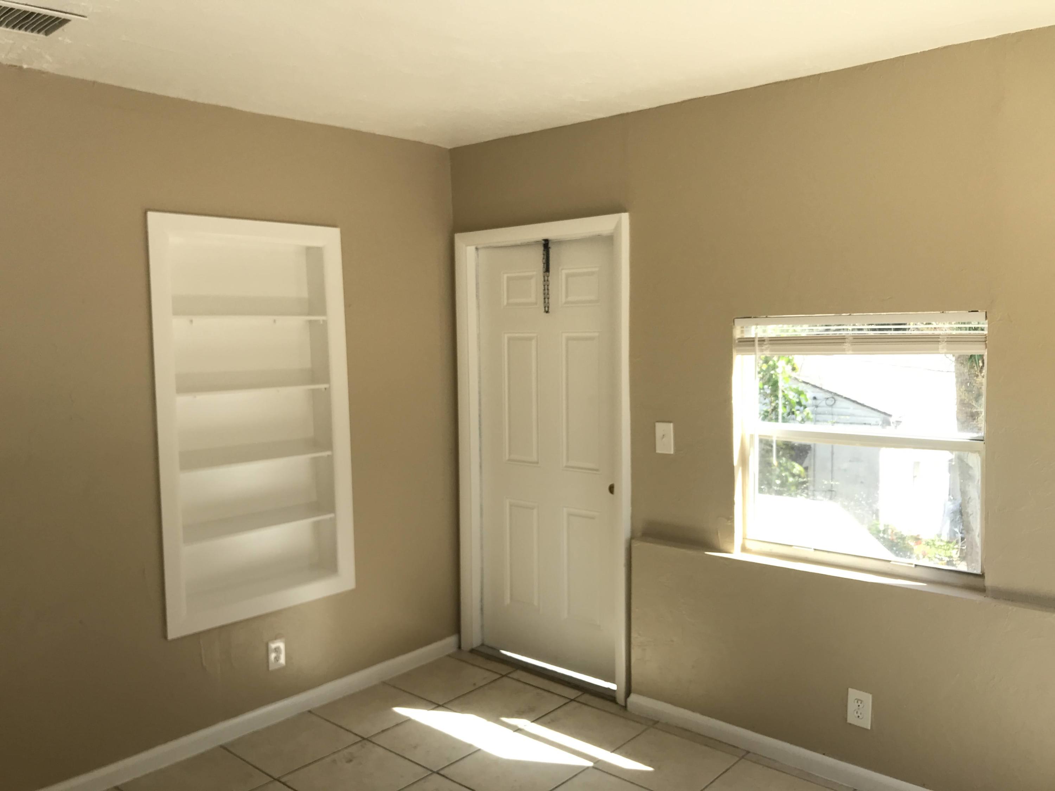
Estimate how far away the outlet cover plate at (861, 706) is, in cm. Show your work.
Endpoints: (860, 690), (858, 727)
True span: about 12.6 cm
Span in the image = sqrt((860 - 858)^2 + (727 - 690)^2) = 37 px
Focal length: about 850 px
Depth = focal length * true span / span in the image = 850 * 12.6 / 37 = 289.5 cm
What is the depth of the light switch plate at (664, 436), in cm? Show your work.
Endpoints: (664, 422), (664, 454)
True span: about 13.1 cm
Span in the image = 454 - 422 = 32 px
Depth = focal length * true span / span in the image = 850 * 13.1 / 32 = 348.0 cm
